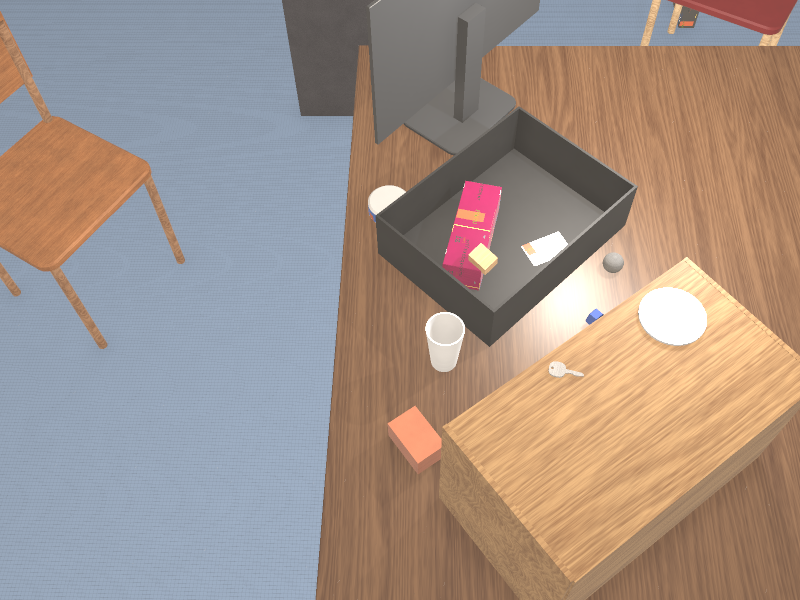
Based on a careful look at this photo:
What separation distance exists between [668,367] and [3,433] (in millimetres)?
2053

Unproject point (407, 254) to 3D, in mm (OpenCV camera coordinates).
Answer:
(14, -85, 1592)

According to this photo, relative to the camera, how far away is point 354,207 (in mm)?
1758

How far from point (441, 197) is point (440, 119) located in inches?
9.32

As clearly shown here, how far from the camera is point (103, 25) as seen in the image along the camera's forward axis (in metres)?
3.51

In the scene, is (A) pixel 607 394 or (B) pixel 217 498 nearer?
(A) pixel 607 394

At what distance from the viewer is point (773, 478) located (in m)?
1.43

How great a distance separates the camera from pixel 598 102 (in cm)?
190.5

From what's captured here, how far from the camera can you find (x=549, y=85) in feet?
6.36

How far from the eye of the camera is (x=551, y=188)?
177.0cm

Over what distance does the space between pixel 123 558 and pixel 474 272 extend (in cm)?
137.6

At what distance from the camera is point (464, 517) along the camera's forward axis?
53.05 inches

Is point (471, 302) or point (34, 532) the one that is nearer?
point (471, 302)

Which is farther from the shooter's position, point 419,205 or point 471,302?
point 419,205

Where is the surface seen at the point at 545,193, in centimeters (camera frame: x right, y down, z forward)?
(30.0, -22.0, 176.3)

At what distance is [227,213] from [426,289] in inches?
59.48

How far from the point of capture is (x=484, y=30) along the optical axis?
176.3 cm
